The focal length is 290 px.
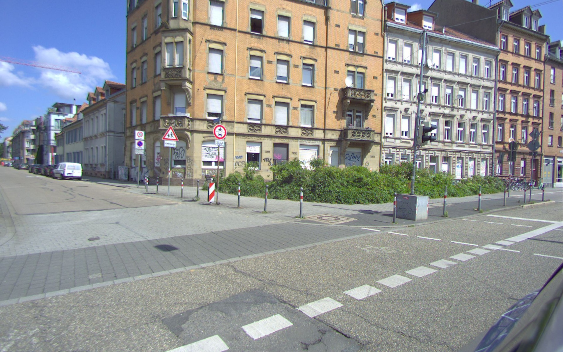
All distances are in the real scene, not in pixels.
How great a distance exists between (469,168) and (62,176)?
1646 inches

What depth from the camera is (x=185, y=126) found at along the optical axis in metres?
20.8

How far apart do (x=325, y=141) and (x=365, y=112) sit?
485 cm

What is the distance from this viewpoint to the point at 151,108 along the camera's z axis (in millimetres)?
23409

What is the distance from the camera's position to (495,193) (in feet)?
68.2

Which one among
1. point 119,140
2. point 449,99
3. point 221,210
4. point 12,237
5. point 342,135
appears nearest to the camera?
point 12,237

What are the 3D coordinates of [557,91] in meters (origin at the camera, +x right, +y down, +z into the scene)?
(35.12, -9.82, 36.58)

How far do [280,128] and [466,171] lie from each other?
21.2 meters

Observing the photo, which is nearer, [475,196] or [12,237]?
[12,237]

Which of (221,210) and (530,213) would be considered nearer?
(221,210)

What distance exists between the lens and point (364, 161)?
26.5 meters

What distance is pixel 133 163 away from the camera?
2724 centimetres

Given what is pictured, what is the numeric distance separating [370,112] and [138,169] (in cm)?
2142

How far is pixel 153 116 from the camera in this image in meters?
23.3

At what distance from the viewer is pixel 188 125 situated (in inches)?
844

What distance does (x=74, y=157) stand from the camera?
141 feet

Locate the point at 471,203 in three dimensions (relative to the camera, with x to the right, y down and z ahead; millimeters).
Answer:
(9608, 1444, 14394)

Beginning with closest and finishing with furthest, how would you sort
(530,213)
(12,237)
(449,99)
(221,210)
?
1. (12,237)
2. (221,210)
3. (530,213)
4. (449,99)

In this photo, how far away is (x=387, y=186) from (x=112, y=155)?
28956 mm

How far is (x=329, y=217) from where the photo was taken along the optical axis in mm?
9290

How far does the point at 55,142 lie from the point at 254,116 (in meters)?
49.9

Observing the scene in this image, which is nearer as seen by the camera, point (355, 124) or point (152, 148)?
point (152, 148)

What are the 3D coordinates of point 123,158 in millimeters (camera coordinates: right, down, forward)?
(-14793, -1340, 27946)
